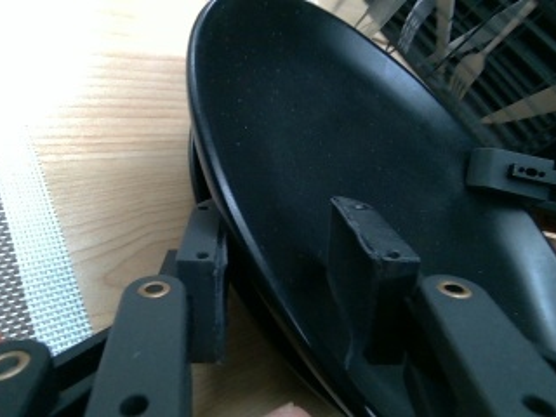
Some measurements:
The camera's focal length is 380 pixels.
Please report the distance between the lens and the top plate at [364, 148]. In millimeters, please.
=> ~202mm.
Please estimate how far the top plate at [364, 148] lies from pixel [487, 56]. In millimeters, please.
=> ~257mm.
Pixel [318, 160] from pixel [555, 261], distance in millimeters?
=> ~140mm.
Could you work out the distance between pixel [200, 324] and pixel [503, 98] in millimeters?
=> ~422mm.
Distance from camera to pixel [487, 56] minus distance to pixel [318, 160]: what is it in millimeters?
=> ~197mm.
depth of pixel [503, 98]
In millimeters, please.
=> ~396mm.
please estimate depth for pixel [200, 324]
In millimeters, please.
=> ~75mm.
